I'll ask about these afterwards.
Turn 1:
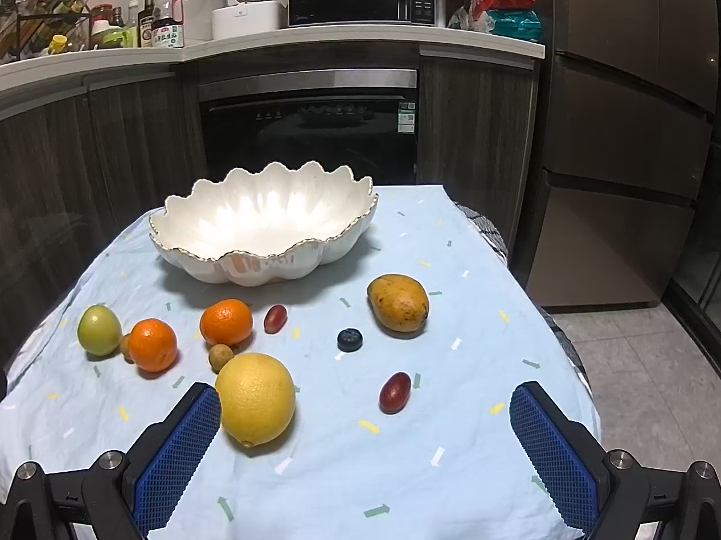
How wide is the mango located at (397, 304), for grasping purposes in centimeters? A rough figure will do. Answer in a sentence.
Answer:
The mango located at (397, 304) measures 5 cm across.
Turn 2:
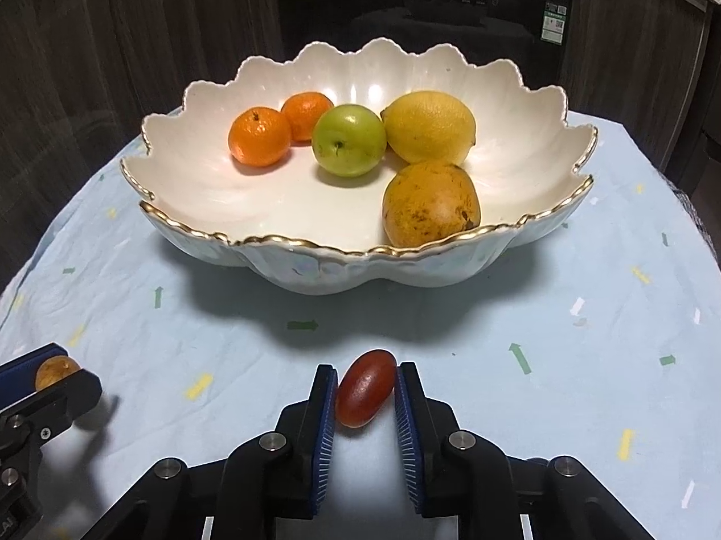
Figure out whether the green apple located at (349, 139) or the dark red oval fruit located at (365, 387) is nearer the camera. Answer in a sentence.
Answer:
Of the dark red oval fruit located at (365, 387) and the green apple located at (349, 139), the one in front from the camera's view is the dark red oval fruit.
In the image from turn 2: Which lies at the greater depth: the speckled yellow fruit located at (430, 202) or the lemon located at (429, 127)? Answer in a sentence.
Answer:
Of the speckled yellow fruit located at (430, 202) and the lemon located at (429, 127), the one farther from the camera is the lemon.
